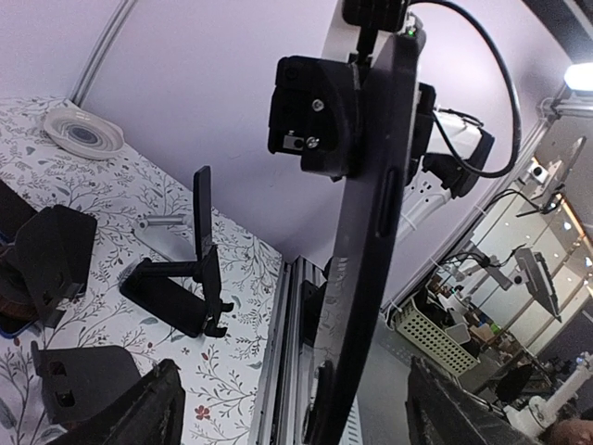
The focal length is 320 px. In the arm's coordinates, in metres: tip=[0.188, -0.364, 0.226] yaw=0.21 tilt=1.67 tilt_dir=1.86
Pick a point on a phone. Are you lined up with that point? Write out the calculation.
Phone: at (371, 231)
Where the gripper would land if lowered straight down: (294, 378)
Offset right in the image ≈ -0.014 m (as if seen from straight overhead; perspective puts the point's pixel right of the landing spot)
Offset up in the image ≈ 0.000 m
Image right, in the arm's axes = (cos(yaw), sin(yaw)) = (cos(0.21), sin(0.21)) = (0.978, 0.208)
Image up, in the arm's axes = (-sin(yaw), cos(yaw)) = (-0.208, 0.978)
Move = offset right · image right + offset up · image up = -0.014 · (0.978, 0.208) + 0.000 · (-0.208, 0.978) = (-0.014, -0.003) m
Target = tip + move = (0.188, -0.364) + (-0.014, -0.003) = (0.174, -0.367) m
Length of the move = √((-0.014)² + (-0.003)²) = 0.014 m
Lined up (within 0.02 m)? 0.014 < 0.02, so yes
